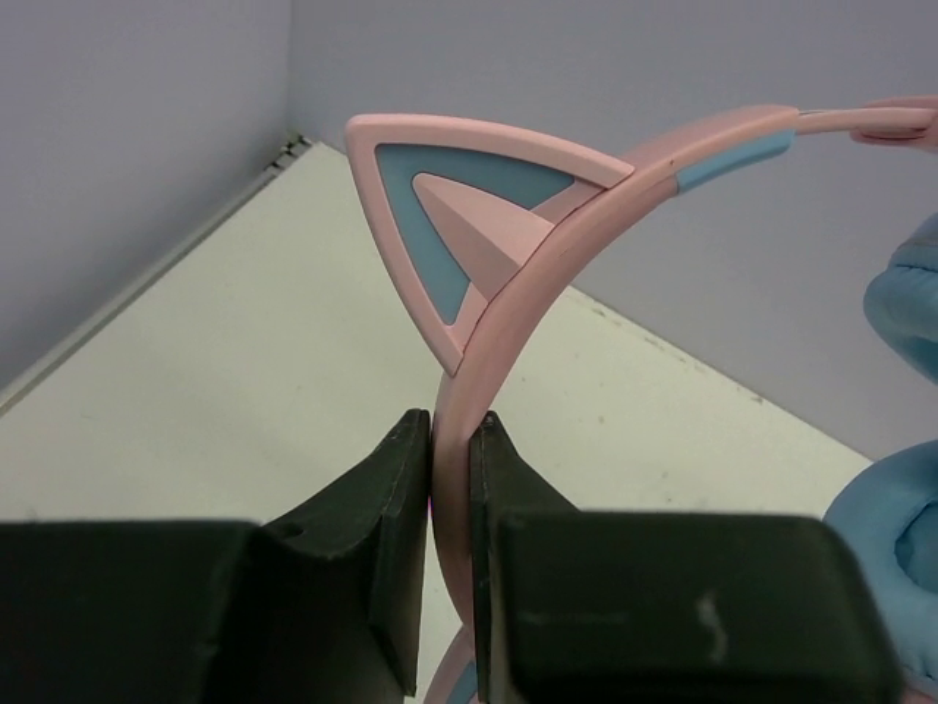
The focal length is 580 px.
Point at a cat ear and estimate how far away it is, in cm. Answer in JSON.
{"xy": [463, 197], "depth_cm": 11.0}
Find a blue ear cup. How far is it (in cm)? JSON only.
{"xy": [884, 514], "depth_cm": 17.0}
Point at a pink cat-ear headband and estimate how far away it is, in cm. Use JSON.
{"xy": [487, 213], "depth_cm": 11.0}
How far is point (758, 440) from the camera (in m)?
0.692
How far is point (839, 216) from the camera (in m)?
0.539
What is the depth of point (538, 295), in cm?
11.5
